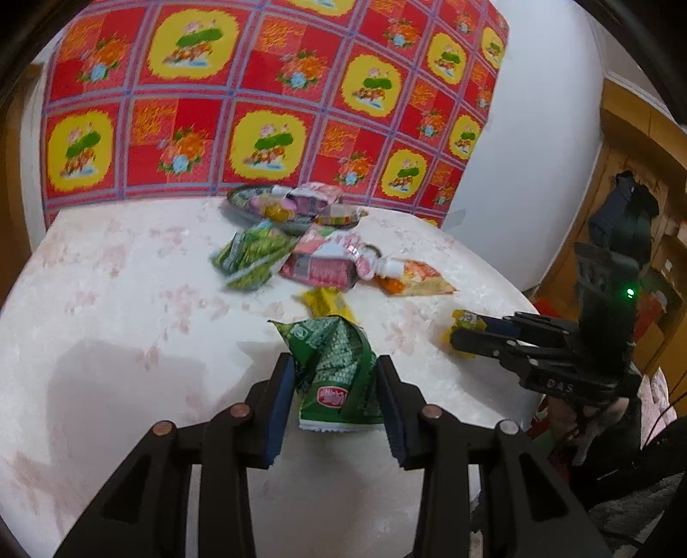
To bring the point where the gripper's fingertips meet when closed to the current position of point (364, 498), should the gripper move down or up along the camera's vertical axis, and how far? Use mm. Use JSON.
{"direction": "down", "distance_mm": 63}

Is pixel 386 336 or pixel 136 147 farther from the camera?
pixel 136 147

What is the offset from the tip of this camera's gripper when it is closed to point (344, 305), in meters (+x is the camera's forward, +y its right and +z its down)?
(0.057, 0.009, -0.025)

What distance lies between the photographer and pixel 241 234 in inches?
7.45

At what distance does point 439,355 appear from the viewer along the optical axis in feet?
0.633

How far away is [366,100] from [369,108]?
0.055 feet

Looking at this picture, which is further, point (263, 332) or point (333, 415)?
point (263, 332)

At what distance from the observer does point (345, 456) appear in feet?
0.370

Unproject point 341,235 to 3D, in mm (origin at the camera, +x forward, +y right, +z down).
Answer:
(238, 8, -52)

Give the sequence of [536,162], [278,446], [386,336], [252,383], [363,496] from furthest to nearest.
[536,162] > [386,336] > [252,383] > [363,496] > [278,446]

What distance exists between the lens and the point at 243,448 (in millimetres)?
64

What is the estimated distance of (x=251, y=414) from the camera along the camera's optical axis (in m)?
0.074

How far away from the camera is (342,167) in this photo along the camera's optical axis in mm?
425

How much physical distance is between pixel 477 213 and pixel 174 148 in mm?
829

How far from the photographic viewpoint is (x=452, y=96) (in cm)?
40.1

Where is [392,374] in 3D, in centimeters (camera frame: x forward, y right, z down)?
(10.1, 2.4, 3.3)

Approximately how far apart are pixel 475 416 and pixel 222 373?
0.167m

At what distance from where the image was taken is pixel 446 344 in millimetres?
206

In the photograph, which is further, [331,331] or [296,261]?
[296,261]

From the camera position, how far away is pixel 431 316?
0.765 feet

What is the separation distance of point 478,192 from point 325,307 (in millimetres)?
735

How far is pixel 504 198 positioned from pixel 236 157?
0.897m

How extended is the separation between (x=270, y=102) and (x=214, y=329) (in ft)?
1.069

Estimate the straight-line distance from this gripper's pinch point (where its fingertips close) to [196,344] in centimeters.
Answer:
8.2

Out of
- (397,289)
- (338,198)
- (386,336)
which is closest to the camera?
(386,336)

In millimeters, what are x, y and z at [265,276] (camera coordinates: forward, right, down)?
(186, -49, -11)

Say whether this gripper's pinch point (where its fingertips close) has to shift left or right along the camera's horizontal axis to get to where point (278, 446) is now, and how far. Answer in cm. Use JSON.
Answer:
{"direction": "left", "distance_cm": 1.8}
